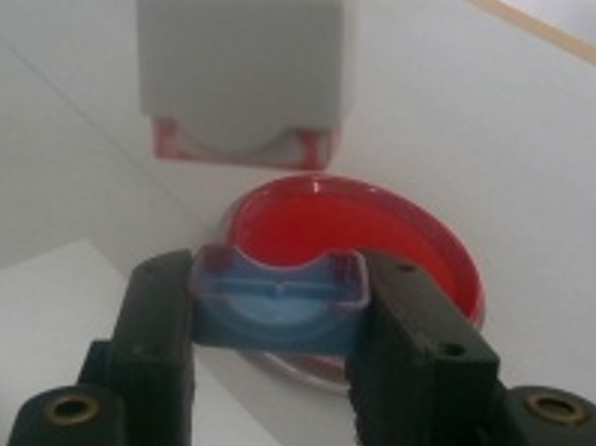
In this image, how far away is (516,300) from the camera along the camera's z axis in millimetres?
219

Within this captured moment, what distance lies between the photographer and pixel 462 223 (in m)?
0.246

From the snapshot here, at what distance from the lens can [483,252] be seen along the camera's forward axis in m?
0.235

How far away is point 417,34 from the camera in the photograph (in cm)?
37.8

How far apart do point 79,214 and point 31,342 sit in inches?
2.07

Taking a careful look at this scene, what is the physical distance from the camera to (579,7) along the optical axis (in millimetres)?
1604

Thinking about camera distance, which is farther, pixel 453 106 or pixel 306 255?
pixel 453 106

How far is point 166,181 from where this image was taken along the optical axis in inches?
8.70

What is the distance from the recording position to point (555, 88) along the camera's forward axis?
0.363m

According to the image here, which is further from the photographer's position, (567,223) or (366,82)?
(366,82)

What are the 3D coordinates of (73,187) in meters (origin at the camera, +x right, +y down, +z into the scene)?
(-0.073, -0.012, 0.206)

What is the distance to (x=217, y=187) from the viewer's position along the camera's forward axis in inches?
8.89

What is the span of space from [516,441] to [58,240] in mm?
153

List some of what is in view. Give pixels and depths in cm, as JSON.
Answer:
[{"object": "small blue cap", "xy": [277, 303], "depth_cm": 8.0}]

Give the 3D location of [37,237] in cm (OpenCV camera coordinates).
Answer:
(-7.7, 0.4, 18.4)

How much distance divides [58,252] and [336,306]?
12.4cm

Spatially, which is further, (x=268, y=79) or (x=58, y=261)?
(x=58, y=261)

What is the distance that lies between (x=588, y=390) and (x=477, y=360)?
14.3 centimetres
